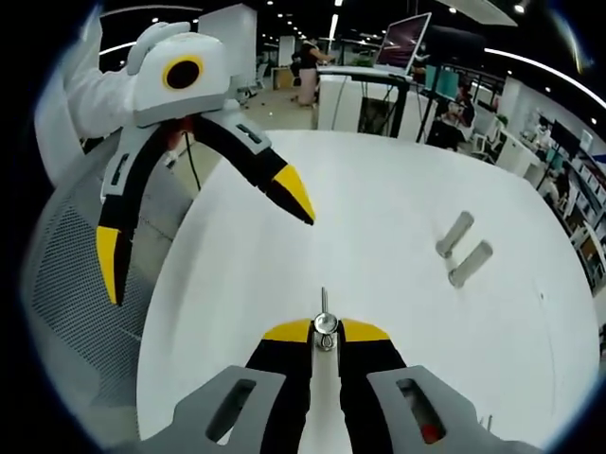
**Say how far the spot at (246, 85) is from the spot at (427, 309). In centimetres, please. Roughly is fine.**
419 cm

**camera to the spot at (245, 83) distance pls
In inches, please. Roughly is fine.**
112 in

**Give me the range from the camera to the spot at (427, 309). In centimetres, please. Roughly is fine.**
18 cm

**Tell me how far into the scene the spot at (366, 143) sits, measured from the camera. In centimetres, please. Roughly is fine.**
43 cm

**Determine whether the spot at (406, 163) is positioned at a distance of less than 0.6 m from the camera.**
yes

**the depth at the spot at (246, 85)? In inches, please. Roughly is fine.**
114 in

